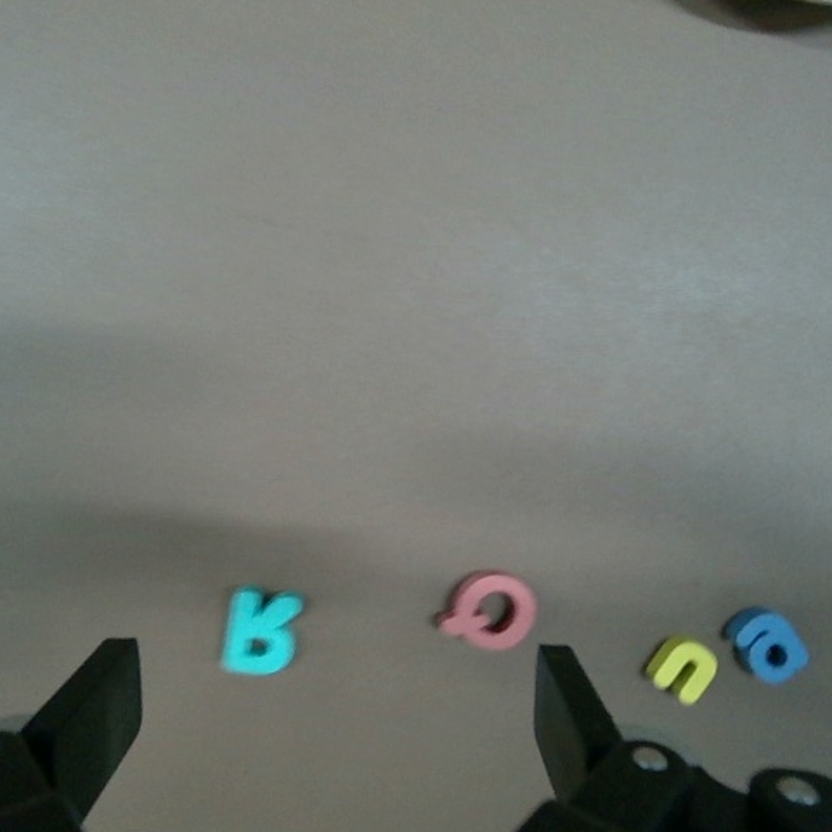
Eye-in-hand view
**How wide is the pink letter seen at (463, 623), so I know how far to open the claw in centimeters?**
About 4 centimetres

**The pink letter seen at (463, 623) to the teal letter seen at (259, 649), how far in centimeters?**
About 8 centimetres

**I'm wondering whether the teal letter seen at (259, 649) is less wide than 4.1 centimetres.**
Yes

